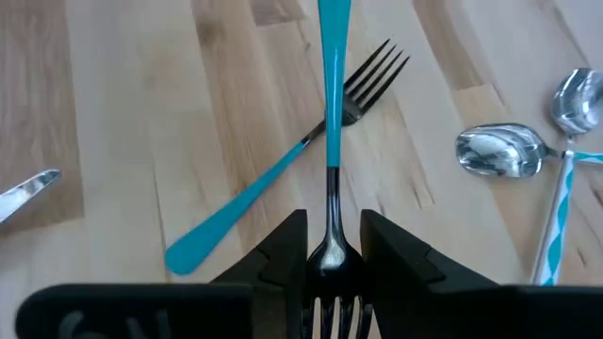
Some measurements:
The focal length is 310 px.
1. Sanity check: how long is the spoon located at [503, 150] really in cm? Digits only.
7.4
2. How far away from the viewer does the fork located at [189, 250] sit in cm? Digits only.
18.4
